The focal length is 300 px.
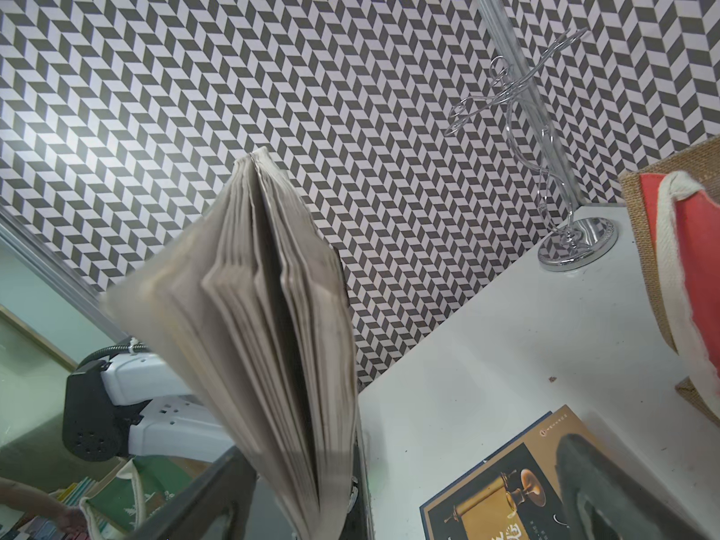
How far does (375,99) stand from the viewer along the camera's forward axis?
62.2 centimetres

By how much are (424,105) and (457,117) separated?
78mm

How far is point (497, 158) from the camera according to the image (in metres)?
0.678

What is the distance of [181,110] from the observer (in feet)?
1.913

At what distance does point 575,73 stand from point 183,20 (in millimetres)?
709

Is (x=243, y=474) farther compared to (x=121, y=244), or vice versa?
(x=121, y=244)

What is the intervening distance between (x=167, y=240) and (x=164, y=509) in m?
0.663

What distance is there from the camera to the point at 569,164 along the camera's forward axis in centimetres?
67.3

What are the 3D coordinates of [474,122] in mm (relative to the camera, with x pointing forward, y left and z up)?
(655, -254, 302)

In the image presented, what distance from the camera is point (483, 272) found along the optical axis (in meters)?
0.727

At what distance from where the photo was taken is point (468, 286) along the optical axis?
73.0cm

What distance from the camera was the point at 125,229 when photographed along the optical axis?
61.7cm

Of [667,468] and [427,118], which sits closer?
[667,468]

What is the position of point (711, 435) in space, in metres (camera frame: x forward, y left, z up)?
(0.247, -0.320, -0.141)

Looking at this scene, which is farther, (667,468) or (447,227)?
(447,227)

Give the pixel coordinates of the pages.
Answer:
(269, 336)

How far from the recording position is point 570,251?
1.806 feet

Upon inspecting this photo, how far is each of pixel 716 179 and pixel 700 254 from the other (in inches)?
2.84
